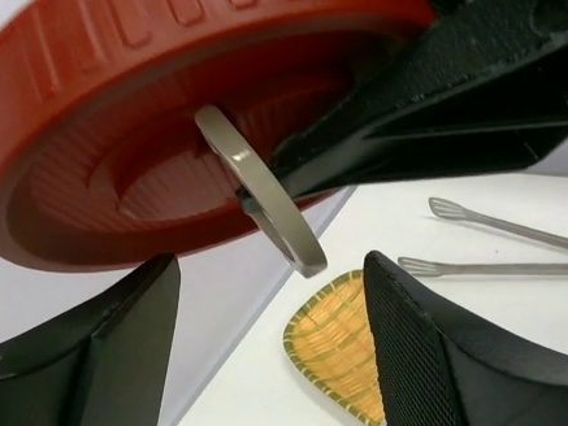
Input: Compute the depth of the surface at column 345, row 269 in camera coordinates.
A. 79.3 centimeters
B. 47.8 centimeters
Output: A. 79.3 centimeters
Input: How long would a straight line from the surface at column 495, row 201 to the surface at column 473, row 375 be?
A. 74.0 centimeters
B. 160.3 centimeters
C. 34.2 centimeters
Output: A. 74.0 centimeters
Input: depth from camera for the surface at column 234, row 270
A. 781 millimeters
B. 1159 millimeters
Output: A. 781 millimeters
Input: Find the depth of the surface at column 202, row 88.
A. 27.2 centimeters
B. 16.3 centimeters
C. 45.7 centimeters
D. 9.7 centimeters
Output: D. 9.7 centimeters
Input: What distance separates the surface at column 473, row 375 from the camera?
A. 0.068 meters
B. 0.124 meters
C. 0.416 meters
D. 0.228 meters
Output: A. 0.068 meters
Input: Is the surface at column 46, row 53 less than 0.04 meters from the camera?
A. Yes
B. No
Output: B. No
